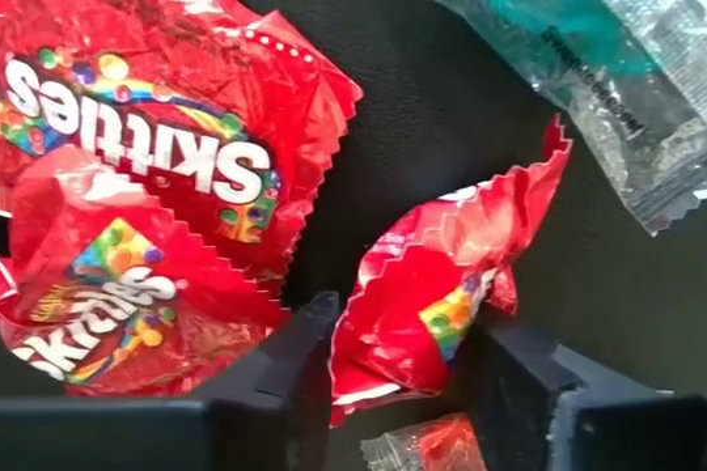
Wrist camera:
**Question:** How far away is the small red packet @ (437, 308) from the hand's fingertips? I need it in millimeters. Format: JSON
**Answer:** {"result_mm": 32}

